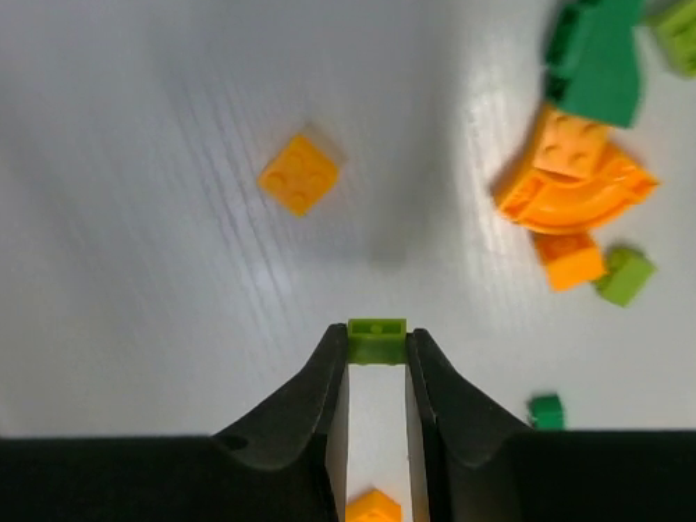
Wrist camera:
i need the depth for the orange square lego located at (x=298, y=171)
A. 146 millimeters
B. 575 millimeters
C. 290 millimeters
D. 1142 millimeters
A. 146 millimeters
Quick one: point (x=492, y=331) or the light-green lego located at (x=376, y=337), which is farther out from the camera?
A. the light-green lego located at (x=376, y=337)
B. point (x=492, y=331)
B. point (x=492, y=331)
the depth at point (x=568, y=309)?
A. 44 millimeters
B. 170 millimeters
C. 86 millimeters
B. 170 millimeters
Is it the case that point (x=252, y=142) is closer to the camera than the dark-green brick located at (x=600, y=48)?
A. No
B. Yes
A. No
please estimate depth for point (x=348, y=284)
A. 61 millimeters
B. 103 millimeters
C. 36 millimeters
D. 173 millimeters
D. 173 millimeters
